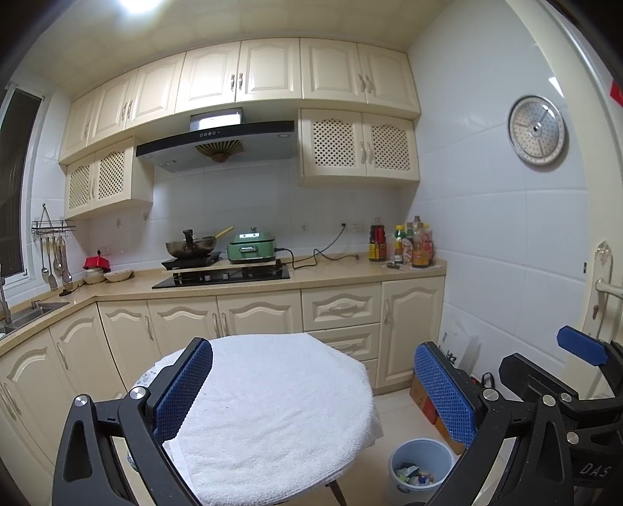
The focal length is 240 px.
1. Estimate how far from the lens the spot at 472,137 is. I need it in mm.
approximately 853 mm
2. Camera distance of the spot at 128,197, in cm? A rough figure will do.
approximately 113 cm
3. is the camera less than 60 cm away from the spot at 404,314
no
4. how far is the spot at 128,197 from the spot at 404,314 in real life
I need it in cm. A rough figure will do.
approximately 179 cm
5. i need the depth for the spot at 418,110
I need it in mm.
approximately 1261 mm
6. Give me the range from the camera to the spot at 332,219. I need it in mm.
approximately 1695 mm
